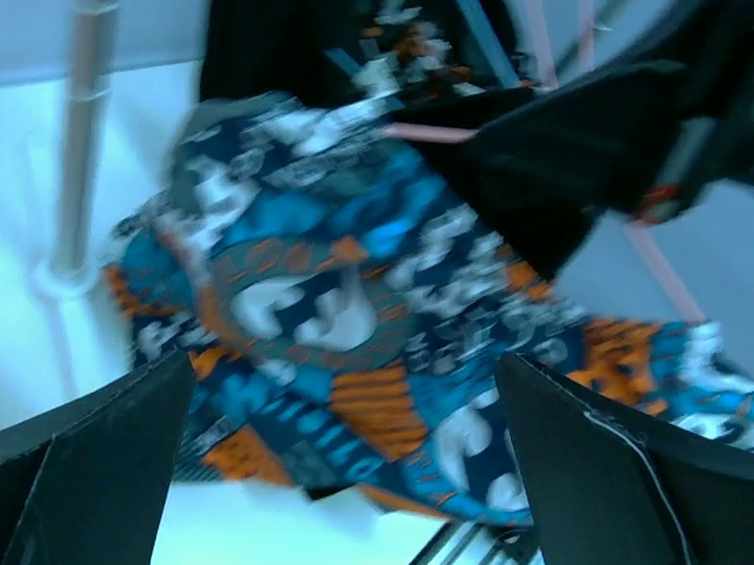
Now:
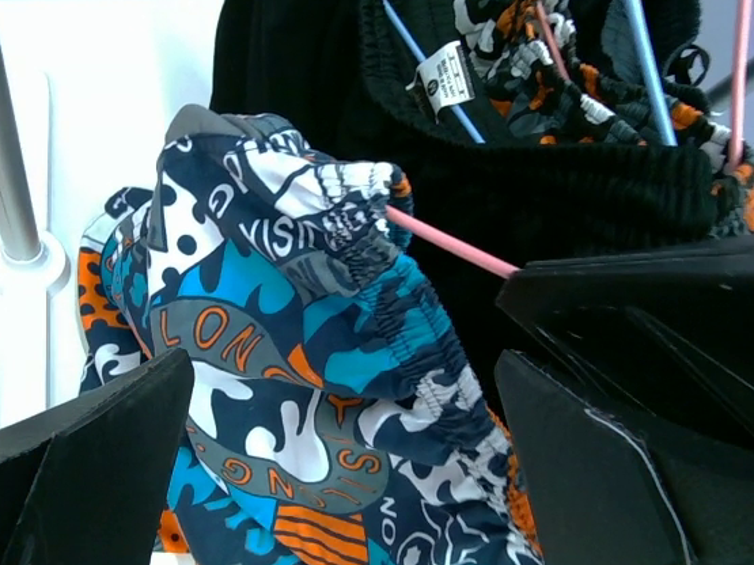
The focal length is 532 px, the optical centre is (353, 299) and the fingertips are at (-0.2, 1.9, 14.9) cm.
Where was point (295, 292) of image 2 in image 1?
[327, 205]
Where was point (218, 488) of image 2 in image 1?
[275, 388]
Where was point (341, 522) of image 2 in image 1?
[385, 371]
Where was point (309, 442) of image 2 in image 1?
[351, 314]
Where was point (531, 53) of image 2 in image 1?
[425, 63]
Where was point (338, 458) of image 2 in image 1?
[379, 315]
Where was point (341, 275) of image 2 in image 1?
[364, 177]
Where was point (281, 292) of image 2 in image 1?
[316, 210]
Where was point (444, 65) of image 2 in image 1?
[375, 73]
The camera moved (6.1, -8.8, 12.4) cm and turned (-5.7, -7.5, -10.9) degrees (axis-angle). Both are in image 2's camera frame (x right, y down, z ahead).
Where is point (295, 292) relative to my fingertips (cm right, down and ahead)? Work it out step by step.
Match in image 1: (327, 205)
Lens distortion: small
With the camera's turn undone = (327, 205) rotated by (5.7, 7.5, 10.9) degrees = (421, 152)
Disparity in y = 152 - 292 = -140 px
Pixels from centre = 152 - 299 = -147 px
Depth = (focal length × move down - pixels from centre × move ahead) / disparity = (532 × (-8.8) - (-147) × 12.4) / (-140) = (-4681.6 - (-1822.8)) / (-140) = -2858.8 / (-140) = 20.4 cm
Right of the camera = (x - centre x) × depth / focal length = (295 - 353) × 20.4 / 532 = -2.2 cm
Down from the camera = (y - centre y) × depth / focal length = (292 - 299) × 20.4 / 532 = -0.3 cm
Offset = (right, down, depth) - fingertips = (-2.2, -0.3, 20.4) - (-0.2, 1.9, 14.9) = (-2.0, -2.2, 5.5) cm
Would the fingertips close on that exact spot? no
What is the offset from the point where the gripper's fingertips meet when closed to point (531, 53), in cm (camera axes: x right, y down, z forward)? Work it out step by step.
Match in image 1: (425, 63)
Lens distortion: small
With the camera's turn undone = (425, 63) rotated by (5.7, 7.5, 10.9) degrees = (556, 14)
Disparity in y = 14 - 53 = -39 px
Pixels from centre = 14 - 299 = -285 px
Depth = (focal length × move down - pixels from centre × move ahead) / disparity = (532 × (-8.8) - (-285) × 12.4) / (-39) = (-4681.6 - (-3534)) / (-39) = -1147.6 / (-39) = 29.4 cm
Right of the camera ≈ 10.0 cm
Down from the camera ≈ -13.8 cm
Offset = (right, down, depth) - fingertips = (10.0, -13.8, 29.4) - (-0.2, 1.9, 14.9) = (10.2, -15.7, 14.5) cm
Would the fingertips close on that exact spot? no
